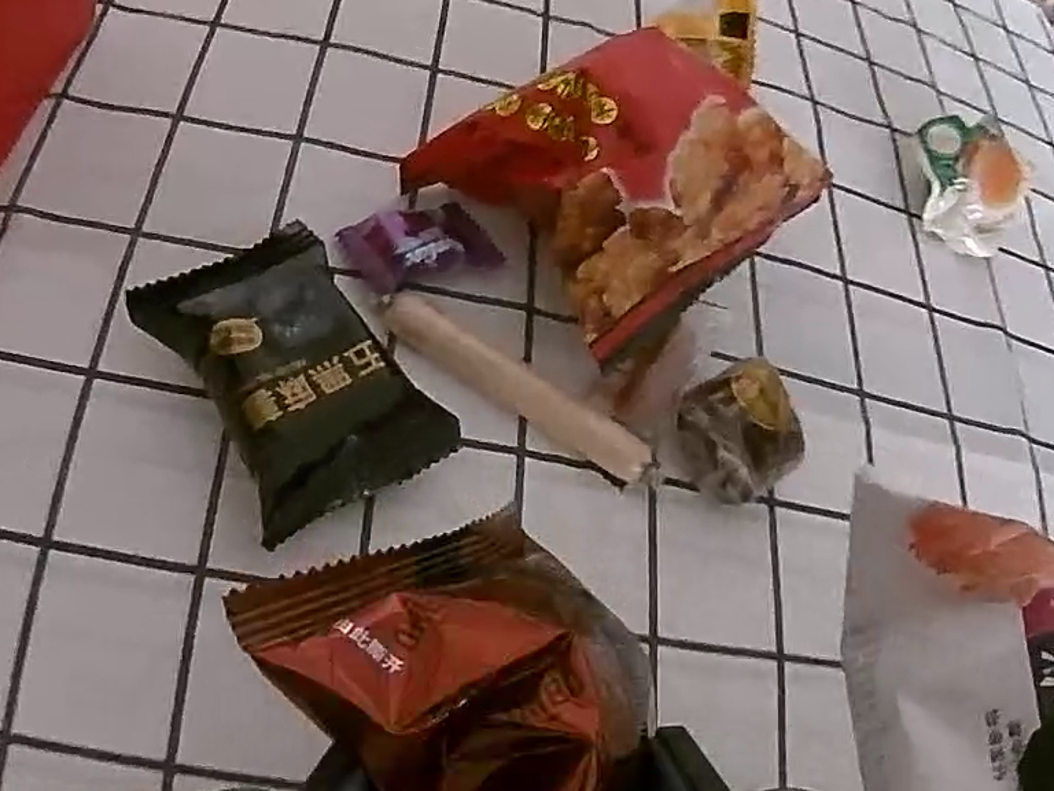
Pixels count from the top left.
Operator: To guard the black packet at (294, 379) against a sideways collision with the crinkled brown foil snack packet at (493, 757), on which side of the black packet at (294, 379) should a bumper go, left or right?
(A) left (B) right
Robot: B
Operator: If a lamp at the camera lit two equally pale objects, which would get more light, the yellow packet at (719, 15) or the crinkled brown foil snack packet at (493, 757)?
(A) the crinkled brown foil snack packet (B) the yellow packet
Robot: A
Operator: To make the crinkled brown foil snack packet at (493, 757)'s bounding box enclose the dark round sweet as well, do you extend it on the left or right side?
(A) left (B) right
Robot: B
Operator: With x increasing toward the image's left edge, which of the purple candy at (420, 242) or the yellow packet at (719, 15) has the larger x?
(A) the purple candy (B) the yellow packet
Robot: A
